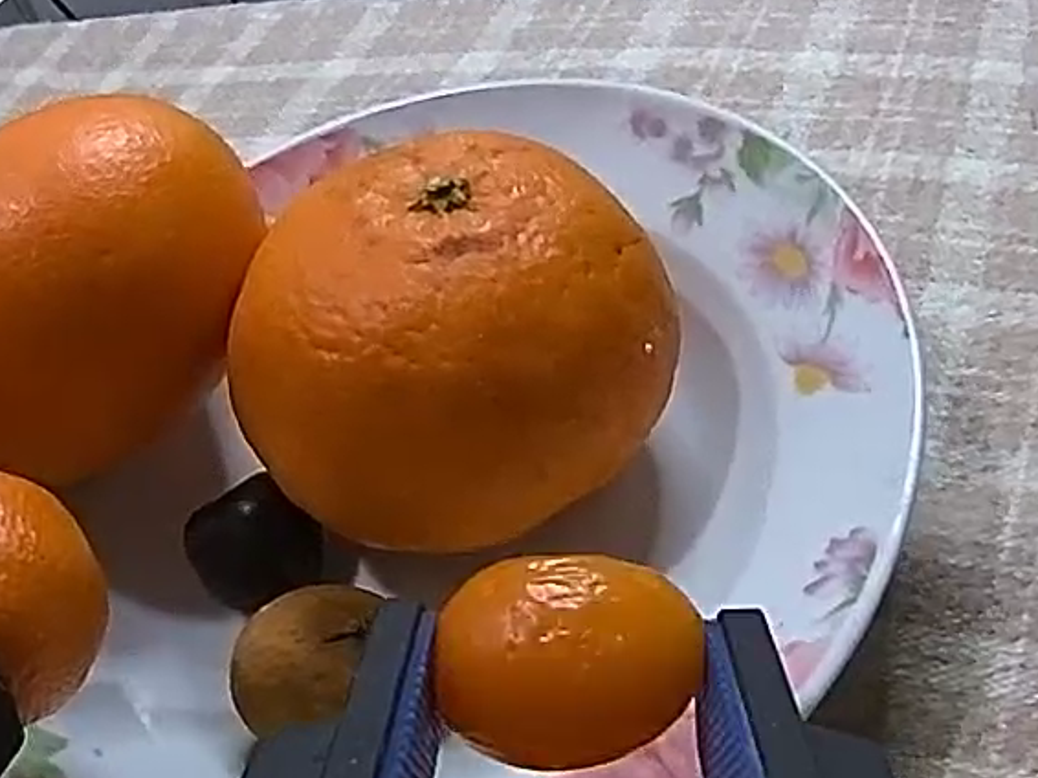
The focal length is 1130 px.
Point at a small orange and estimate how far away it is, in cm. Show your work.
Position in the image: (563, 655)
Opposite edges: (567, 555), (567, 767)
Size in pixels = 767 - 555 = 212 px
Physical size: about 2.2 cm
Distance from the camera = focal length * physical size / size in pixels = 1130 * 2.2 / 212 = 11.7 cm
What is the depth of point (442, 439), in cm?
16.1
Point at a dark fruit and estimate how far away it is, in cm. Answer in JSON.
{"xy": [248, 540], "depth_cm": 18.7}
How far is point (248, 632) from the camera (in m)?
0.163
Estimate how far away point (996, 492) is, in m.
0.182
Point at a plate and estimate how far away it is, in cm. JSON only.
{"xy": [767, 490], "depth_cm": 17.2}
